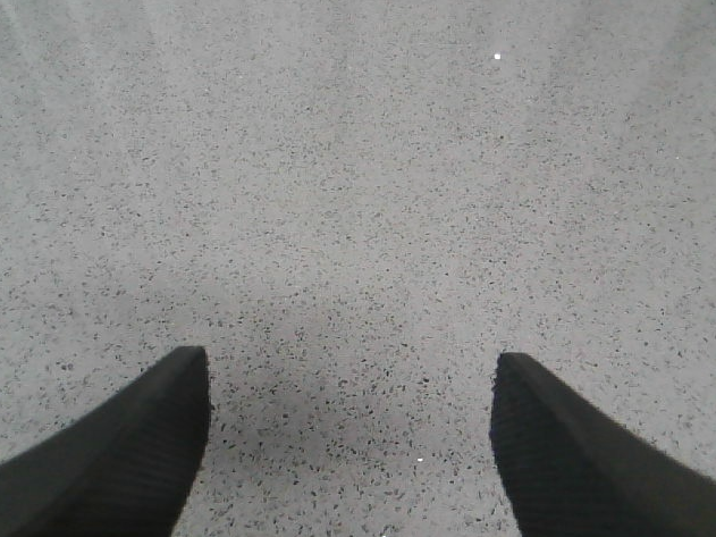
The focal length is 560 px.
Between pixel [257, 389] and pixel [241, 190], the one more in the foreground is pixel [257, 389].
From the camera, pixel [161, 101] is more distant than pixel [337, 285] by 88 millimeters.
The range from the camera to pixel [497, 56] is 497 millimeters.
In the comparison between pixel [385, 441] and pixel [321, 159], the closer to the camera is pixel [385, 441].
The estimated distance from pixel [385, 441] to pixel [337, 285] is 100 millimeters.
